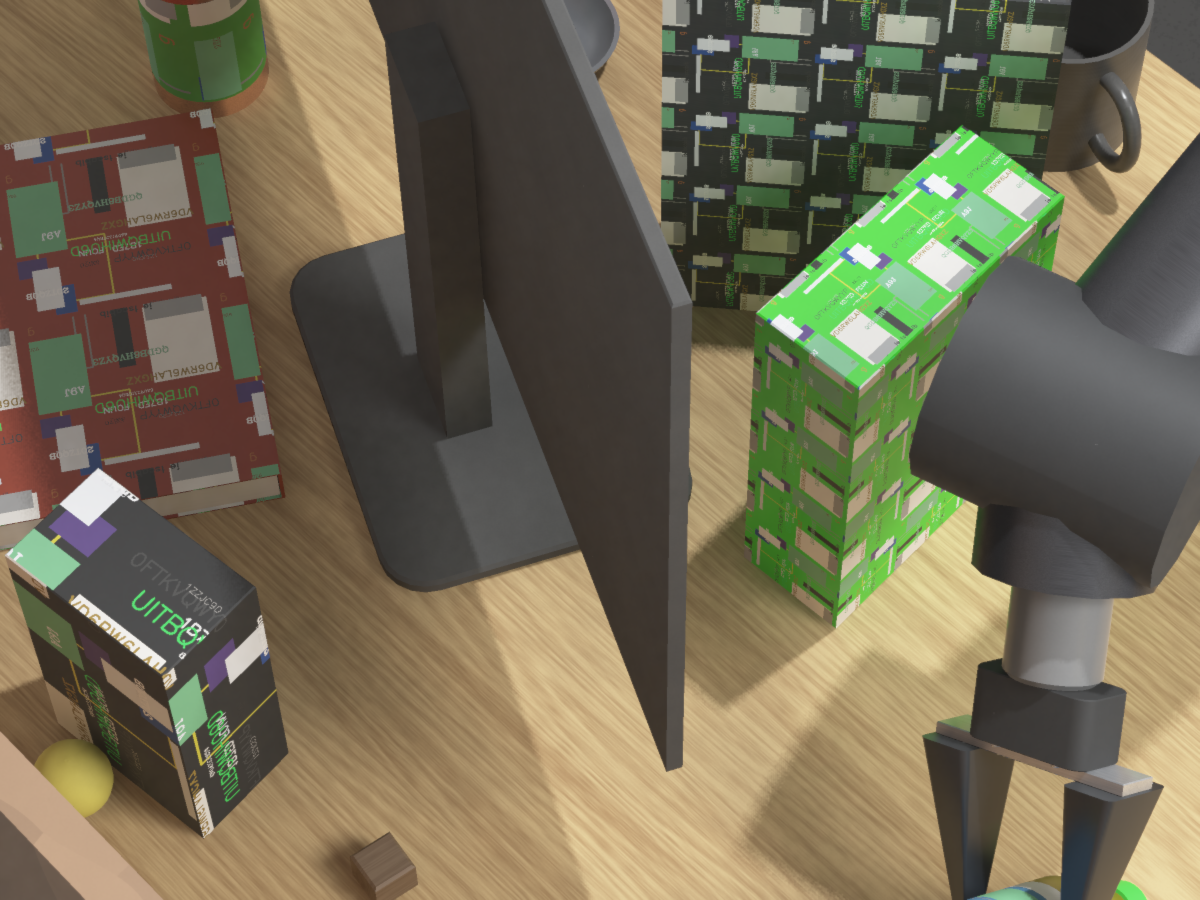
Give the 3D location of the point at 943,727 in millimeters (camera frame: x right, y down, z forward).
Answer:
(157, 127, 1524)

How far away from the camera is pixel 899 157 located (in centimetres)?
168.3

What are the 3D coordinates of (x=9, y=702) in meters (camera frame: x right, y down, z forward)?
(-0.299, 0.128, 1.688)

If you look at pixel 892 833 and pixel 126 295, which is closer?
pixel 892 833

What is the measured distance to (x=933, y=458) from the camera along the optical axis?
4.763 ft

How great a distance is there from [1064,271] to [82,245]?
53.6 cm

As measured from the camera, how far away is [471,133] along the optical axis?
5.083 feet

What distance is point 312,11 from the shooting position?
75.91 inches

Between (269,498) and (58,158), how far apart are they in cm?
24.4

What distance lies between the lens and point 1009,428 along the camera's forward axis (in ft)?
4.676

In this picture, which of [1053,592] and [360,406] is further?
[360,406]

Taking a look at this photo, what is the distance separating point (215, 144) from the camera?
1847 millimetres

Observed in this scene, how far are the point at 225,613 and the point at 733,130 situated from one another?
0.370m

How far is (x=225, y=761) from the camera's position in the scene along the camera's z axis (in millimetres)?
1613

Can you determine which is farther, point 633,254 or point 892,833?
point 892,833

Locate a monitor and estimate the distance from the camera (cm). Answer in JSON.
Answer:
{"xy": [564, 315], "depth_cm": 144.9}

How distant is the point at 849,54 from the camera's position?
5.311 ft

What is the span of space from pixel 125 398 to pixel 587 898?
1.217 feet
